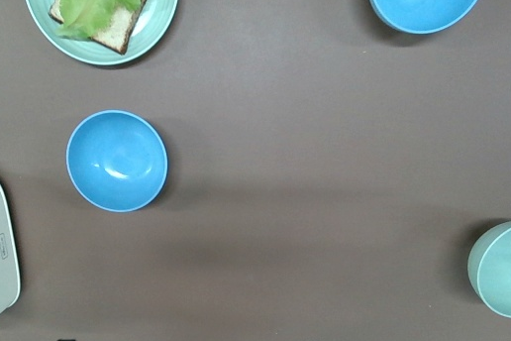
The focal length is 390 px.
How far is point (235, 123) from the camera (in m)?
0.540
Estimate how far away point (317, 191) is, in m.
0.559
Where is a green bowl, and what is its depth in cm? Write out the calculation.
Location: (503, 269)
Endpoints: (499, 225), (499, 314)
Apparent span = 314 − 225 = 89 px
Physical span ≈ 12.5 cm
Depth = focal length × physical span / apparent span = 390 × 12.5 / 89 = 54.8 cm
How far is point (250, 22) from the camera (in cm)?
50.8
